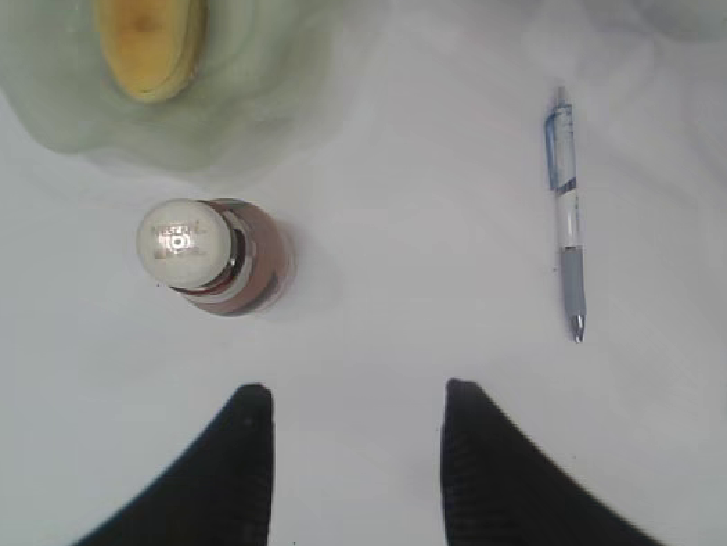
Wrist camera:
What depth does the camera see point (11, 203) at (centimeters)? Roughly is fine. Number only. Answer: 40
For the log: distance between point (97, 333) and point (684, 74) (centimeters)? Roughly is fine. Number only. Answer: 38
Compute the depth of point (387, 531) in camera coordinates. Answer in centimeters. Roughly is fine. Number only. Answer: 40
